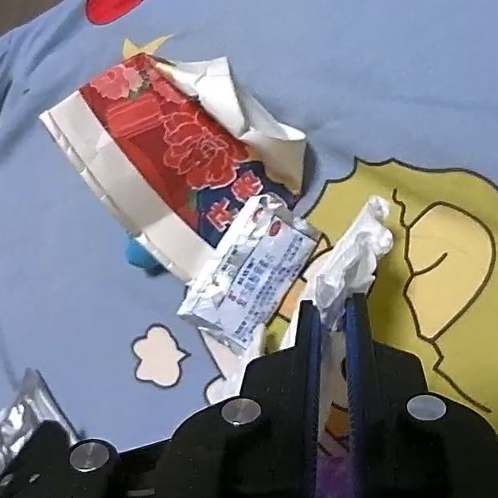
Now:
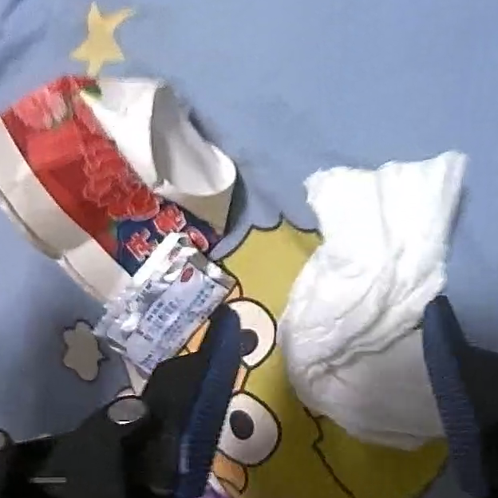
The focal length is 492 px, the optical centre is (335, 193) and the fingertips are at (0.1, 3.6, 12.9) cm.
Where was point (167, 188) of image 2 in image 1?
[254, 134]
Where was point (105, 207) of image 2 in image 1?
[185, 175]
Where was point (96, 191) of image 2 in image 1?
[176, 157]
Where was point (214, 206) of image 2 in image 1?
[294, 157]
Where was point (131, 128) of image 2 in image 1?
[213, 84]
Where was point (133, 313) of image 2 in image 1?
[222, 280]
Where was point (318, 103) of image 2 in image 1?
[369, 62]
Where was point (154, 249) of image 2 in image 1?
[235, 216]
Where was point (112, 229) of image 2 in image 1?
[191, 199]
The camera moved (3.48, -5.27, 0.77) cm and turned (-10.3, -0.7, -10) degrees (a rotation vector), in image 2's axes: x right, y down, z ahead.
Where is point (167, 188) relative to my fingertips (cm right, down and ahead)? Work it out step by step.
Same point in image 1: (254, 134)
Lens distortion: small
Corrected for the turn = (254, 134) rotated by (10.3, 0.7, 10) degrees = (277, 28)
Shift in y = 28 - 188 = -160 px
Pixels from centre = 28 - 193 = -165 px
Depth = (focal length · move down - pixels from centre · move ahead) / shift = (492 · (-5.27) - (-165) · 0.77) / (-160) = (-2592.84 - (-127.05)) / (-160) = -2465.79 / (-160) = 15.4 cm
Right of the camera ≈ -5.5 cm
Down from the camera ≈ -0.1 cm
From the fingertips = (right, down, depth) - fingertips = (-5.5, -0.1, 15.4) - (0.1, 3.6, 12.9) = (-5.6, -3.7, 2.5) cm
Between the fingers? no
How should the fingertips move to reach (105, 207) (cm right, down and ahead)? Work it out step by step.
Same point in image 1: (185, 175)
Lens distortion: noticeable, but triangulation still works here
Corrected for the turn = (185, 175) rotated by (10.3, 0.7, 10) degrees = (201, 59)
Shift in y = 59 - 207 = -148 px
Pixels from centre = 59 - 193 = -134 px
Depth = (focal length · move down - pixels from centre · move ahead) / shift = (492 · (-5.27) - (-134) · 0.77) / (-148) = (-2592.84 - (-103.18)) / (-148) = -2489.66 / (-148) = 16.8 cm
Right of the camera ≈ -8.5 cm
Down from the camera ≈ 0.5 cm
From the fingertips = (right, down, depth) - fingertips = (-8.5, 0.5, 16.8) - (0.1, 3.6, 12.9) = (-8.6, -3.1, 3.9) cm
Between the fingers? no
